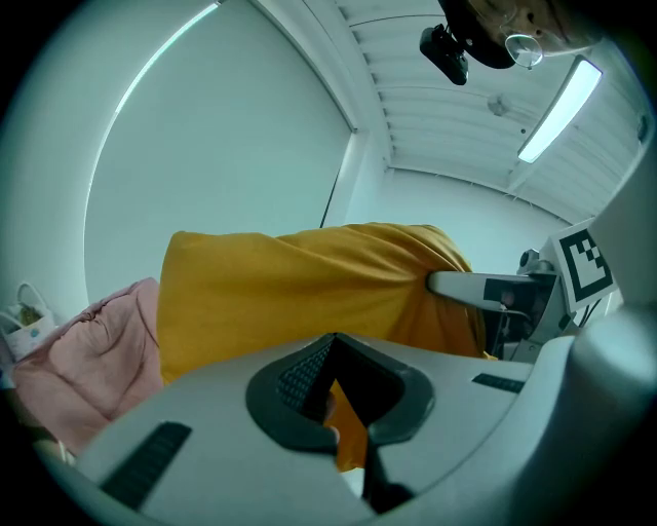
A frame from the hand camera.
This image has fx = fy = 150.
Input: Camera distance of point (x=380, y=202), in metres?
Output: Its depth is about 2.16 m.
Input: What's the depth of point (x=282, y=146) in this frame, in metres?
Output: 0.87 m or so.
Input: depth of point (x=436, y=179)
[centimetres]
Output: Looks like 181 cm.
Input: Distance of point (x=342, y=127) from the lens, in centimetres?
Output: Point (x=342, y=127) sits about 128 cm away.
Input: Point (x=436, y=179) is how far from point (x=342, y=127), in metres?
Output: I'd say 1.51 m.
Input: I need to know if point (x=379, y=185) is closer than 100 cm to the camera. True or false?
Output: false
